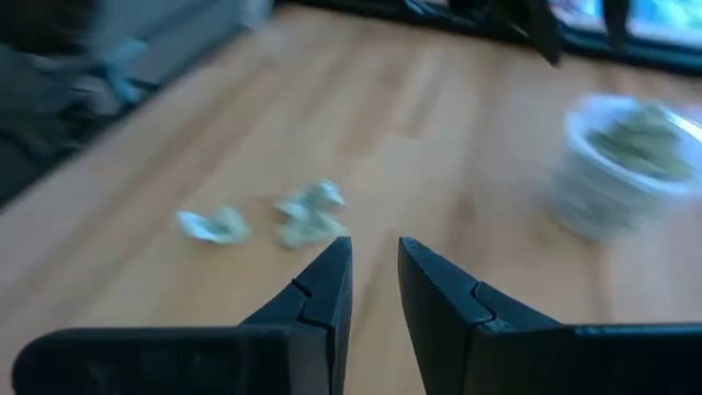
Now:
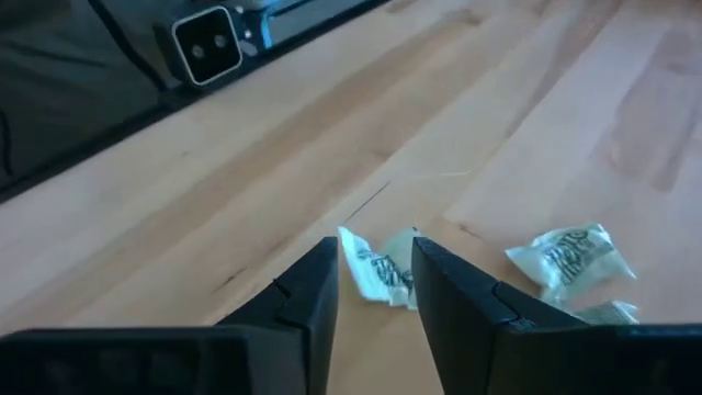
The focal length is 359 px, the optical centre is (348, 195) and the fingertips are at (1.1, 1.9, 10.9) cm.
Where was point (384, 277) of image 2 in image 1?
[210, 230]
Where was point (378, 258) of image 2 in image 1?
[207, 222]
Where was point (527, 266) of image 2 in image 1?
[286, 209]
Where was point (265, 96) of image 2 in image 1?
[126, 145]
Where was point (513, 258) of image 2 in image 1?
[279, 206]
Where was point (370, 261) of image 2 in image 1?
[201, 224]
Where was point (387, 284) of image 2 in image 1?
[213, 233]
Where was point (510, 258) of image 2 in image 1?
[277, 206]
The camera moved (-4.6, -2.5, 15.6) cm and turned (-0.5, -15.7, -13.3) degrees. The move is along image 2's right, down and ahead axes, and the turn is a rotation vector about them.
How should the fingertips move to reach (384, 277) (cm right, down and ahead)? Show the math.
Same point in image 1: (210, 230)
Lens distortion: small
Corrected for the turn = (210, 230) rotated by (0.5, 15.7, 13.3) degrees = (310, 205)
Shift in x = 310 - 384 = -74 px
Pixels from centre = 310 - 348 = -38 px
Depth = (focal length · move right - pixels from centre · move ahead) / shift = (359 · (-4.6) - (-38) · 15.6) / (-74) = (-1651.4 - (-592.8)) / (-74) = -1058.6 / (-74) = 14.3 cm
Right of the camera = (x - centre x) · depth / focal length = (384 - 348) · 14.3 / 359 = 1.4 cm
Down from the camera = (y - centre y) · depth / focal length = (277 - 195) · 14.3 / 359 = 3.3 cm
Offset = (right, down, depth) - fingertips = (1.4, 3.3, 14.3) - (1.1, 1.9, 10.9) = (0.3, 1.4, 3.4) cm
Would closing now pinch that exact spot? no
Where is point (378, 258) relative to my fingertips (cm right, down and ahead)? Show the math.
Same point in image 1: (207, 222)
Lens distortion: small
Corrected for the turn = (207, 222) rotated by (0.5, 15.7, 13.3) degrees = (309, 197)
Shift in x = 309 - 378 = -69 px
Pixels from centre = 309 - 348 = -39 px
Depth = (focal length · move right - pixels from centre · move ahead) / shift = (359 · (-4.6) - (-39) · 15.6) / (-69) = (-1651.4 - (-608.4)) / (-69) = -1043 / (-69) = 15.1 cm
Right of the camera = (x - centre x) · depth / focal length = (378 - 348) · 15.1 / 359 = 1.3 cm
Down from the camera = (y - centre y) · depth / focal length = (258 - 195) · 15.1 / 359 = 2.6 cm
Offset = (right, down, depth) - fingertips = (1.3, 2.6, 15.1) - (1.1, 1.9, 10.9) = (0.2, 0.7, 4.2) cm
Would closing now pinch that exact spot? no
